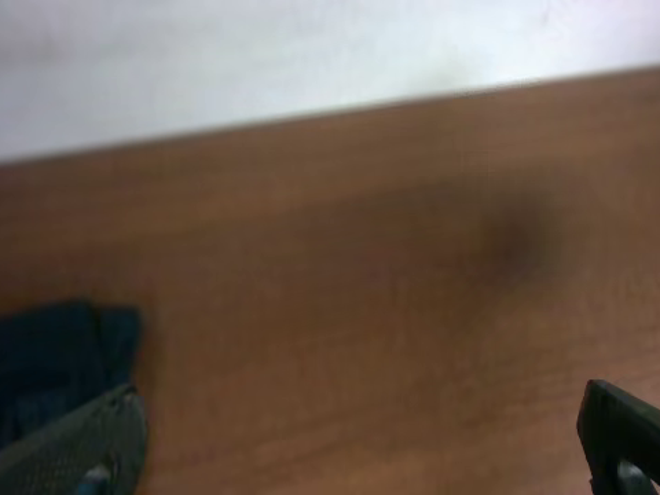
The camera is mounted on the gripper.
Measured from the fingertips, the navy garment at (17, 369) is 15 inches away.
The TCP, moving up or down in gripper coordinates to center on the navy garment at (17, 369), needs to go 7 inches down.
